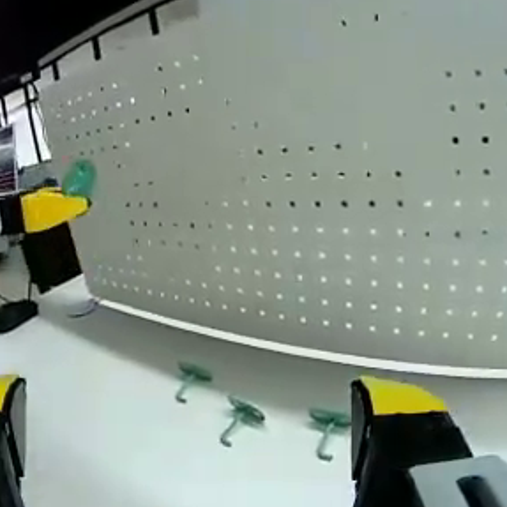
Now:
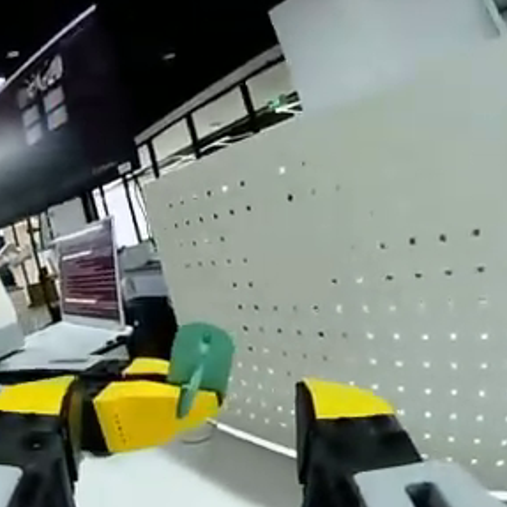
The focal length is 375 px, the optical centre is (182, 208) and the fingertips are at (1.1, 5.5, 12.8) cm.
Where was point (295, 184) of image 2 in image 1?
[186, 87]
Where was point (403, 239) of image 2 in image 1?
[277, 147]
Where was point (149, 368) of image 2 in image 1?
[51, 189]
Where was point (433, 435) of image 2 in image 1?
[311, 317]
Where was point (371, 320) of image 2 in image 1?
[246, 214]
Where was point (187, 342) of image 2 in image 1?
[71, 172]
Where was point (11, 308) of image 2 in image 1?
out of view
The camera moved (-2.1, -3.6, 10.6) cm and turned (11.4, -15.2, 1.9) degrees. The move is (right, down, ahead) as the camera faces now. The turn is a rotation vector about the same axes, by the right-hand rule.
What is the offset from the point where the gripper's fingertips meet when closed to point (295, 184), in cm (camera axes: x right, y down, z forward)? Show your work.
Same point in image 1: (186, 87)
Lens distortion: too large to triangulate
Depth ≈ 31.3 cm
Right of the camera ≈ 9.8 cm
Down from the camera ≈ -2.0 cm
Offset = (right, down, depth) - fingertips = (9.8, -2.0, 31.3) - (1.1, 5.5, 12.8) = (8.7, -7.5, 18.5) cm
Between the fingers? no
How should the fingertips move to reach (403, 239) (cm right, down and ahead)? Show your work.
Same point in image 1: (277, 147)
Lens distortion: too large to triangulate
Depth ≈ 24.1 cm
Right of the camera ≈ 16.3 cm
Down from the camera ≈ 2.3 cm
Offset = (right, down, depth) - fingertips = (16.3, 2.3, 24.1) - (1.1, 5.5, 12.8) = (15.2, -3.2, 11.3) cm
Between the fingers? no
